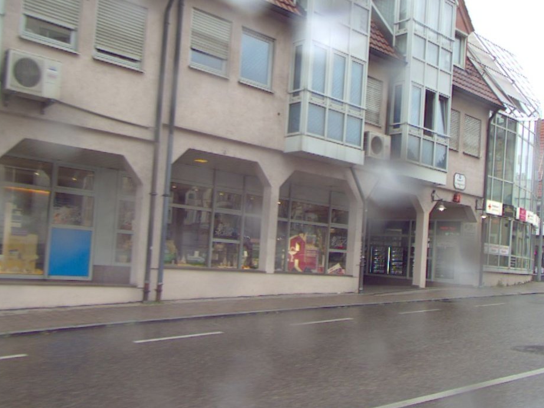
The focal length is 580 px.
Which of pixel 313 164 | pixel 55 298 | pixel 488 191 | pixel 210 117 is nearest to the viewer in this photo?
pixel 55 298

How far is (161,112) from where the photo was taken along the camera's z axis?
39.6 ft

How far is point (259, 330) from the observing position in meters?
13.9

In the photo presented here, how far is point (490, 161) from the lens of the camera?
71.4ft

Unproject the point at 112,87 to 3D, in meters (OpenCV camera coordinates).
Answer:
(-3.12, -2.19, 11.29)

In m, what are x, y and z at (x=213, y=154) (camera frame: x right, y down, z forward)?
(-1.42, -1.13, 13.86)

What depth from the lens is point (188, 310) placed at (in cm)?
1024

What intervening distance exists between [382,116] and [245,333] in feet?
24.3

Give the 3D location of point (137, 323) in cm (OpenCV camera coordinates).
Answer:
(-276, 235, 1162)

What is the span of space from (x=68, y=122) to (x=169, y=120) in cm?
210

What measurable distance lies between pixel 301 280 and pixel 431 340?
6890 millimetres

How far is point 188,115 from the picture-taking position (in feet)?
40.9

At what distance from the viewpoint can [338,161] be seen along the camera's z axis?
15759 mm

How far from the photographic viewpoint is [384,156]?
1633 centimetres

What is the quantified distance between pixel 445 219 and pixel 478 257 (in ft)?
16.5

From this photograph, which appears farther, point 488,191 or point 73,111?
point 488,191

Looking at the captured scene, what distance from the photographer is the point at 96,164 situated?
13509 millimetres

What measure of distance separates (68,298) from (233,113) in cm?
541

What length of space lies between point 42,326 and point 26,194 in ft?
25.1

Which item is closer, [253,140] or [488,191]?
[253,140]

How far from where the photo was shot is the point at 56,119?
417 inches

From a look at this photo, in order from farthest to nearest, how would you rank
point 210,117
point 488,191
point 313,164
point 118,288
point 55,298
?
point 488,191, point 313,164, point 210,117, point 118,288, point 55,298
